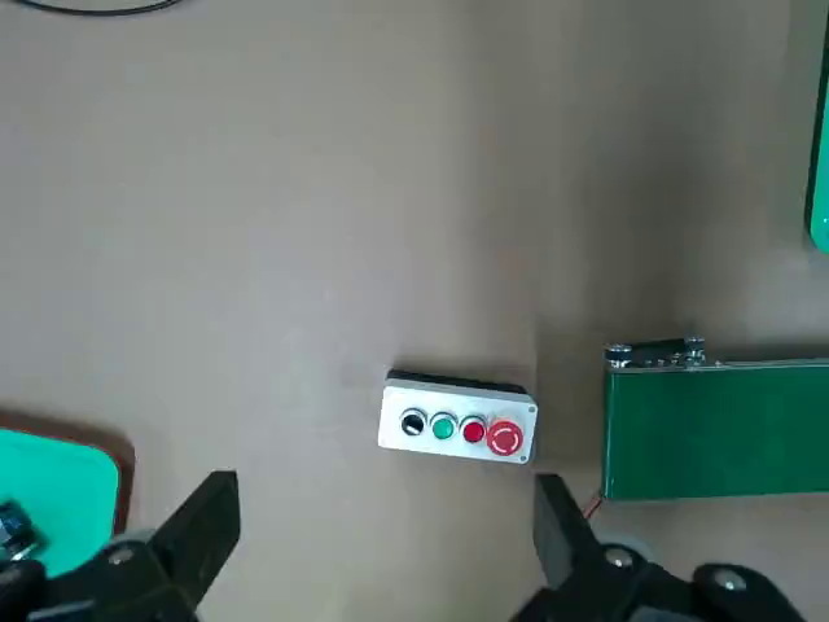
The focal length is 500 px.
Relative to my fingers, the control box at (444, 415) is on my right.
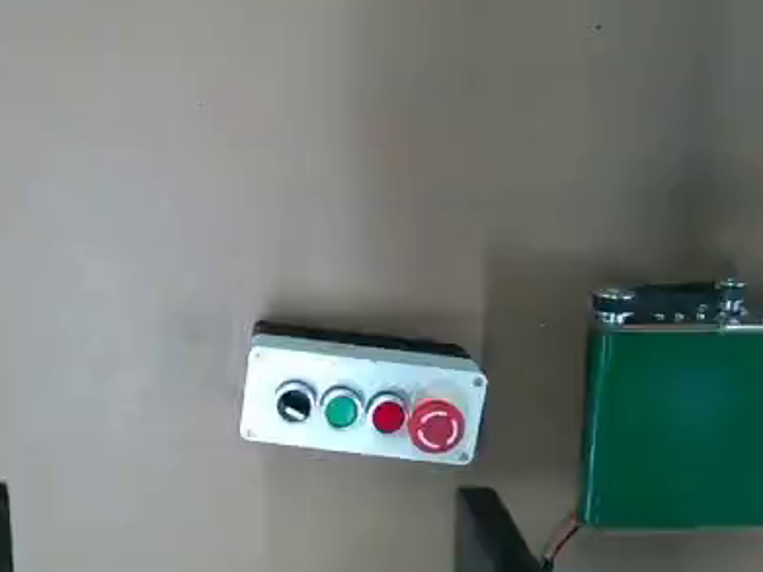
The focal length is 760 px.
Relative to my fingers, the control box at (324, 389) is on my right.
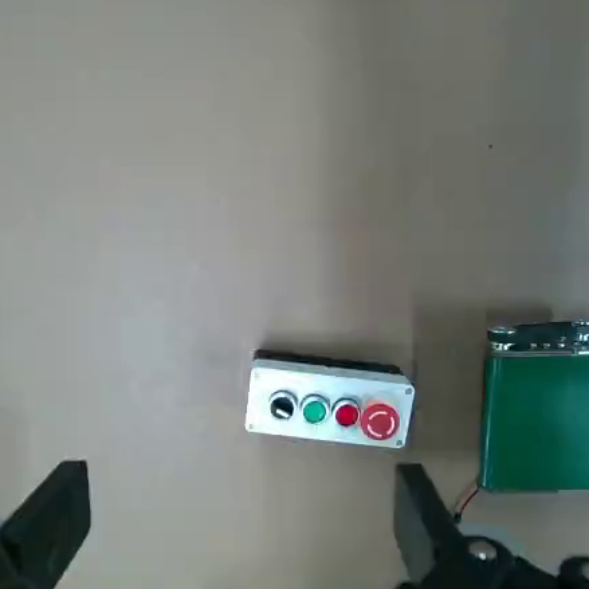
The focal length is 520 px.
Relative to my fingers, the control box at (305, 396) is on my right.
